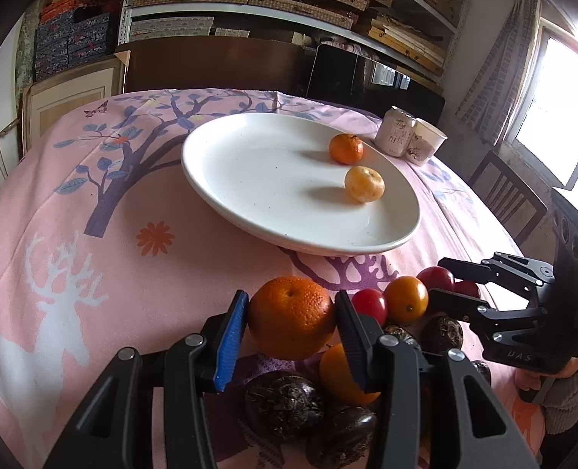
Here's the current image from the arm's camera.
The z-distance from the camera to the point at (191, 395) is 0.05 m.
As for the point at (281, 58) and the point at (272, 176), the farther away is the point at (281, 58).
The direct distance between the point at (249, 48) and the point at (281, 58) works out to 0.16 m.
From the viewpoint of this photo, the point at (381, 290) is 0.18 m away.
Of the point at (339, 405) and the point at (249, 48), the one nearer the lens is the point at (339, 405).
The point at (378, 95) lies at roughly 1.04 m from the camera.
